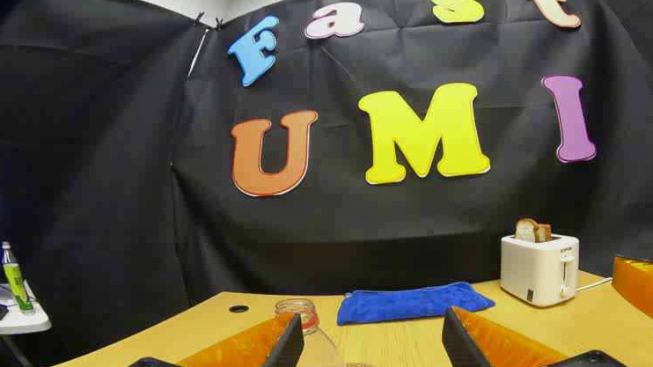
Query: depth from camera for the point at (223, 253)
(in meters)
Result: ~0.841 m
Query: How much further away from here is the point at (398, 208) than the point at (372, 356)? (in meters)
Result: ~0.348 m
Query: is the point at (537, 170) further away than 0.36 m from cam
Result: yes
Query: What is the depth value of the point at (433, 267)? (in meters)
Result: ~0.666 m
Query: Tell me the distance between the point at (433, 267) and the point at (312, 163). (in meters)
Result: ~0.462 m
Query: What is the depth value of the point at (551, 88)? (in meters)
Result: ~0.608 m
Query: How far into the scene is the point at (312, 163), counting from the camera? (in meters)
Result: ~0.786 m
